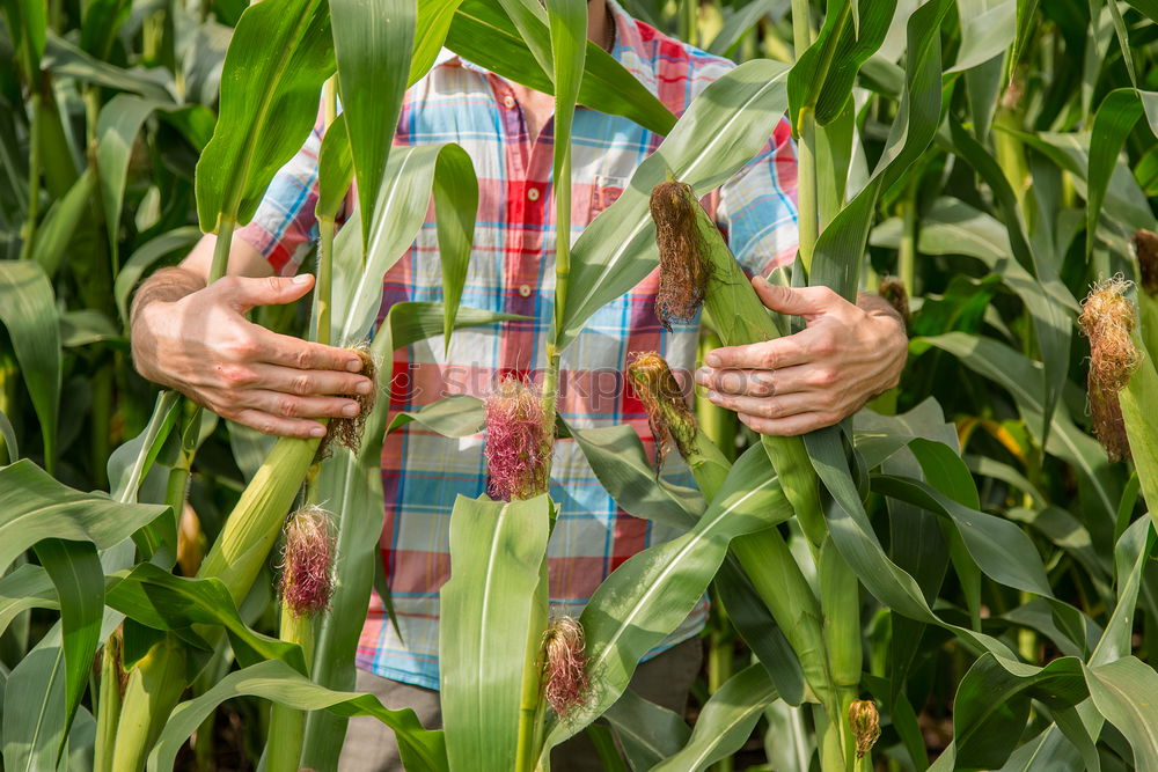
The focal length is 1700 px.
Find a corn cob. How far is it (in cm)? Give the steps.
Location: (731, 314)
Endpoints: (661, 185), (821, 539)
Size in pixels = sqrt((821 - 661)^2 + (539 - 185)^2) = 388 px
True size: about 27.5 cm
Distance from the camera = focal length * true size / size in pixels = 1700 * 27.5 / 388 = 120.5 cm
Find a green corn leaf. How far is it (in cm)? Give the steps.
Location: (667, 586)
Endpoints: (547, 743), (769, 463)
Size in pixels = sqrt((769 - 547)^2 + (743 - 463)^2) = 357 px
True size: about 25.9 cm
Distance from the camera = focal length * true size / size in pixels = 1700 * 25.9 / 357 = 123.3 cm
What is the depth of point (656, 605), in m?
1.226
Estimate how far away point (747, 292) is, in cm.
121.3
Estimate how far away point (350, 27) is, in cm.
103.8
